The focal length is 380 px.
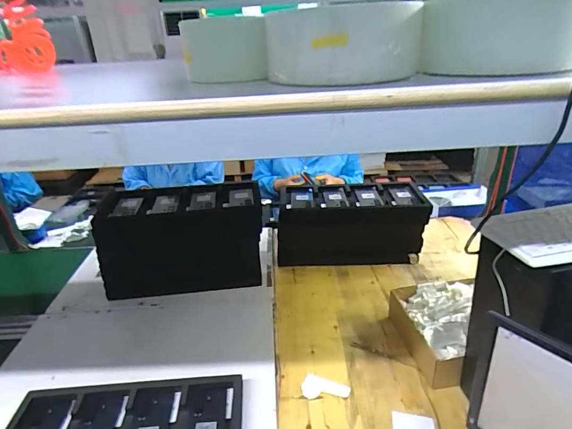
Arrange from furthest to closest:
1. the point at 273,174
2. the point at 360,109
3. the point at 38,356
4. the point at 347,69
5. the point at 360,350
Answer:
the point at 273,174 → the point at 38,356 → the point at 360,350 → the point at 347,69 → the point at 360,109

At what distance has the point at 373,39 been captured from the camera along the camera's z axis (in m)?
0.433

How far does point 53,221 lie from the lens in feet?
5.969

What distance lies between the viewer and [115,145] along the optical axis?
410 millimetres

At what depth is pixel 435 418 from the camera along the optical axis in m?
0.795

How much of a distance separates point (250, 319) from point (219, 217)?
311mm

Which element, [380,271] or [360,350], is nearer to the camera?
[360,350]

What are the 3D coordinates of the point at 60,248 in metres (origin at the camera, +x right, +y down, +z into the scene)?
(-0.950, 0.145, 1.561)

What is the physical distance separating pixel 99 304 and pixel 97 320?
5.5 cm

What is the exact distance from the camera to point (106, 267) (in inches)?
46.11

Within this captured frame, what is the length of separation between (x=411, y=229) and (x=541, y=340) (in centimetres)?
75.0

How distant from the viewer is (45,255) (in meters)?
1.564

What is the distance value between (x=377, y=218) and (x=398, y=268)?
0.662 ft

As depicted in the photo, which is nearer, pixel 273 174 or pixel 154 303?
pixel 154 303

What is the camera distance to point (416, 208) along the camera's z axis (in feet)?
3.925

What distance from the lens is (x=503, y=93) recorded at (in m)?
0.389

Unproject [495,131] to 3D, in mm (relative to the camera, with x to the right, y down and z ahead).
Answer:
(216, -86, 397)

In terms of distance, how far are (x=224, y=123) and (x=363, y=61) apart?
0.188m

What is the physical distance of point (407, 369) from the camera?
0.900 metres

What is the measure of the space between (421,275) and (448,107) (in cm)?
95.1

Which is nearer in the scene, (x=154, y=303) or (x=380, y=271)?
(x=154, y=303)

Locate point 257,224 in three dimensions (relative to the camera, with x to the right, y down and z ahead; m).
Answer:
(-0.084, 0.030, 1.123)

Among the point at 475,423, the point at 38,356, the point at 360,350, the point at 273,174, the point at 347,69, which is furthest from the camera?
the point at 273,174
